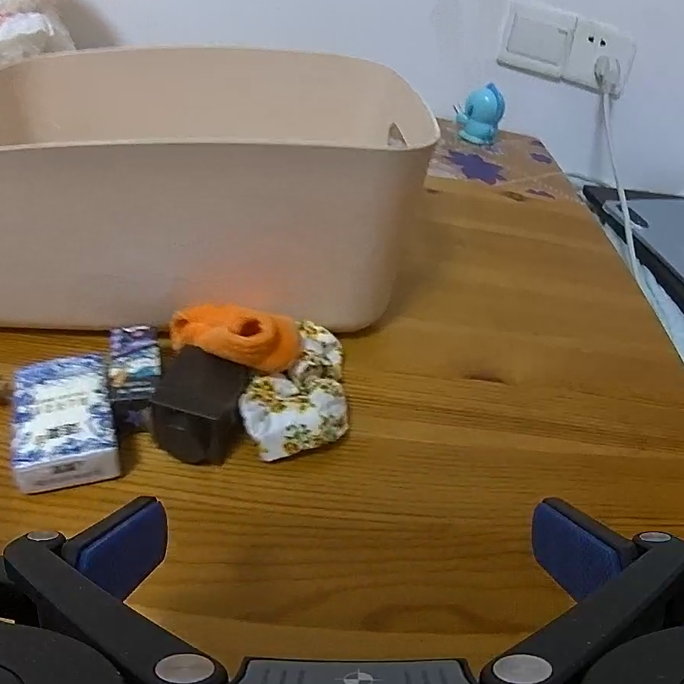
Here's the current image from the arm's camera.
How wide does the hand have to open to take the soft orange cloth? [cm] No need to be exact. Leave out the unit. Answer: 2
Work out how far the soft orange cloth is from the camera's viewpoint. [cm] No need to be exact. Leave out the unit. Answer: 24
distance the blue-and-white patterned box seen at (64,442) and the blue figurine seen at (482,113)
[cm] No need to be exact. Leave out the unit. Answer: 54
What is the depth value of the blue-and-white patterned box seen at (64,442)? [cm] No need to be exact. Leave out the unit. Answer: 21
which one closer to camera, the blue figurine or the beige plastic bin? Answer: beige plastic bin
